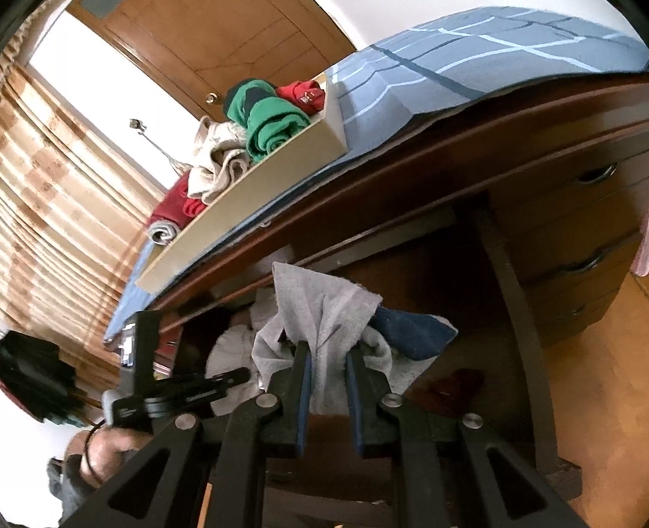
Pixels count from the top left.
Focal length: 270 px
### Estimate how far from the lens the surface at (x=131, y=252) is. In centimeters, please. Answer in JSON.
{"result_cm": 134.8}

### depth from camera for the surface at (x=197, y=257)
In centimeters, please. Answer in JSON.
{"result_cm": 23.4}

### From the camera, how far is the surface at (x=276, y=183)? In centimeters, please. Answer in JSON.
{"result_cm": 18.3}

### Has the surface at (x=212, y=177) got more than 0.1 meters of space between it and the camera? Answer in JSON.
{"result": true}

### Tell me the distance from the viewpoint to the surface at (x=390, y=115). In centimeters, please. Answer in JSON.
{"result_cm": 15.0}

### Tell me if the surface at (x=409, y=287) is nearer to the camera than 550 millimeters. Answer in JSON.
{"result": true}

